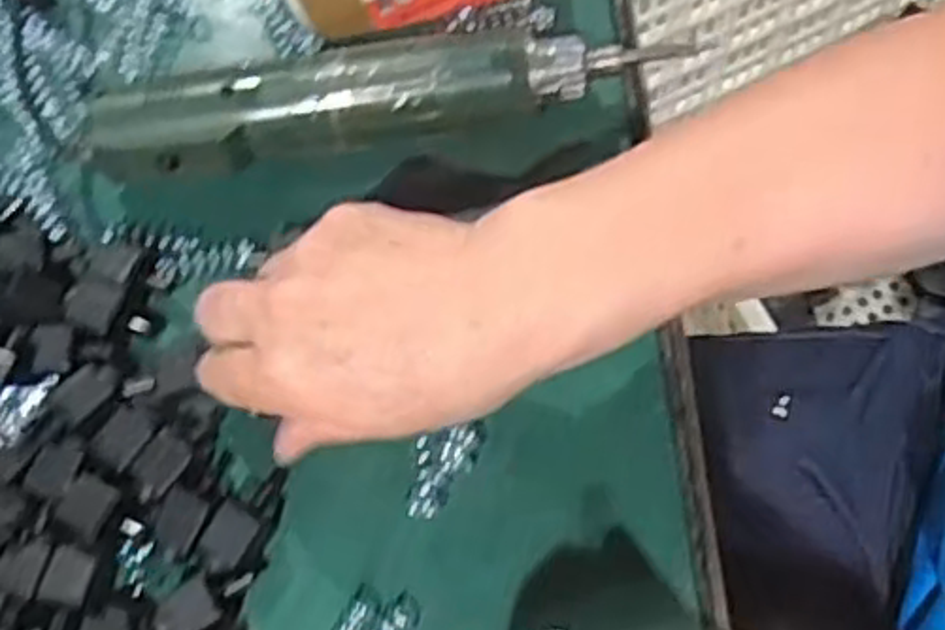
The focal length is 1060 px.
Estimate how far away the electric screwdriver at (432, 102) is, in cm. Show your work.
Edge pixels: (79, 146), (706, 43)
Physical size across the view ≈ 26.5 cm
Apparent size = √((706 − 79)² + (146 − 43)²) = 635 px
Distance from the camera = focal length × physical size ÷ apparent size = 1060 × 26.5 ÷ 635 = 44.2 cm
